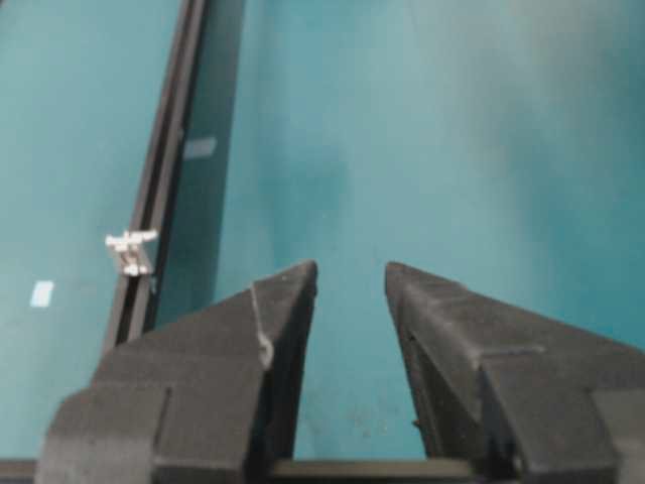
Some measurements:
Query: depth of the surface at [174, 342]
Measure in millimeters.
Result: 87 mm.
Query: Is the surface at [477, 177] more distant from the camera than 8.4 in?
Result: Yep.
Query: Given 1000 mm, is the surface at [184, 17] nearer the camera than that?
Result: Yep.
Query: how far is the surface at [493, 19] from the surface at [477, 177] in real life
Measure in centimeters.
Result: 20.4 cm.
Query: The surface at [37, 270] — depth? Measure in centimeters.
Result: 41.2 cm.
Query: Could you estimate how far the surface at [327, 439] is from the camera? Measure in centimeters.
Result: 33.8 cm.
